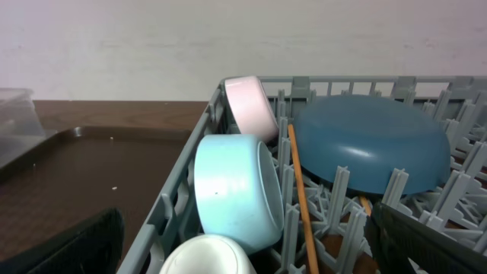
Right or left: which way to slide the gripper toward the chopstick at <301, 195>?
Right.

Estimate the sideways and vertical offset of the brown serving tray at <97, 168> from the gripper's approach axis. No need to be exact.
Left by 237 mm, down by 144 mm.

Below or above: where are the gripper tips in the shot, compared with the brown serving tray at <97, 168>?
Below.

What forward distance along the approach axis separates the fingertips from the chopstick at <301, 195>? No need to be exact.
147 mm.

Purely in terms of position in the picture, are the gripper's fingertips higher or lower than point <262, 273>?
Higher.

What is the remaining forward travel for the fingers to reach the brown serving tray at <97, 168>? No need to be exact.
268 mm.

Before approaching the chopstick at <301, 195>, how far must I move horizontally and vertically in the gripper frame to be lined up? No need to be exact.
Right by 65 mm, down by 99 mm.

